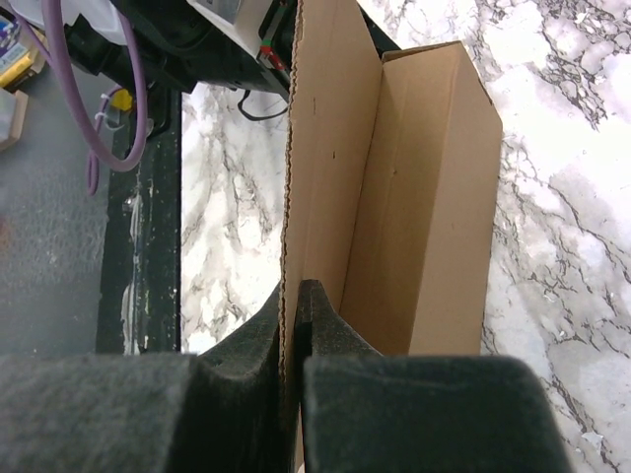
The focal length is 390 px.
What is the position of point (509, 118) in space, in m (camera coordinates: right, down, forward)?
(0.140, -0.087, 0.281)

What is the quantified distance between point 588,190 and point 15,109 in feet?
3.018

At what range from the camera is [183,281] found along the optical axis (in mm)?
398

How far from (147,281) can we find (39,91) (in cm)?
57.6

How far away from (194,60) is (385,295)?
0.734 ft

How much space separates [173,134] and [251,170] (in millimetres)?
157

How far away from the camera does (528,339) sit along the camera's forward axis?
0.774 ft

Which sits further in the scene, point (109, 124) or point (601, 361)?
point (109, 124)

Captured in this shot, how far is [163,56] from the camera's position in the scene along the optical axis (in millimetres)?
309

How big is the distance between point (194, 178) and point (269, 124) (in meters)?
0.108

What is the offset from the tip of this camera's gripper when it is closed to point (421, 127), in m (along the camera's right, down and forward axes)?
(0.061, -0.076, 0.054)

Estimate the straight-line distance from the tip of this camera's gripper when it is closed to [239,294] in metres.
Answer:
0.221

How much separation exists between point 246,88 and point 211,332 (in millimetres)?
217

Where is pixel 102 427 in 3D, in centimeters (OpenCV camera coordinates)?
(-1.7, 1.5, 3.0)

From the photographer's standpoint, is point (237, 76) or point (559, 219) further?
point (237, 76)

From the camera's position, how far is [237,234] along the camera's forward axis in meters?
0.380

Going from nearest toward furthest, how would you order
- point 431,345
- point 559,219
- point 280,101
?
point 431,345
point 559,219
point 280,101

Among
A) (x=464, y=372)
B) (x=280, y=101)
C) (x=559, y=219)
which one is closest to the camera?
(x=464, y=372)

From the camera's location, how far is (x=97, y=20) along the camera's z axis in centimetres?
29.0

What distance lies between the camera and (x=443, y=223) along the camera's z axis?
200 mm

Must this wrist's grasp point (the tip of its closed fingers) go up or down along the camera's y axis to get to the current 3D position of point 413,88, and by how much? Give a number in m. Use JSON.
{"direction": "up", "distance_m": 0.100}

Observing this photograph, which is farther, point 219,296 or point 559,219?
point 219,296

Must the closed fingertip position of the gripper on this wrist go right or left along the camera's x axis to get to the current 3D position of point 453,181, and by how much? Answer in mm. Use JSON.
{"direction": "right", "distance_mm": 79}

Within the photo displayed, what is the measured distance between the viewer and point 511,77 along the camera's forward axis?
289 mm

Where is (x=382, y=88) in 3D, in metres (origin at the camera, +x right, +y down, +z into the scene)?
(0.037, -0.086, 0.223)

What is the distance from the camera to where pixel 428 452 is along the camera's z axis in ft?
0.096

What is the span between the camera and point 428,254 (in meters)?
0.188
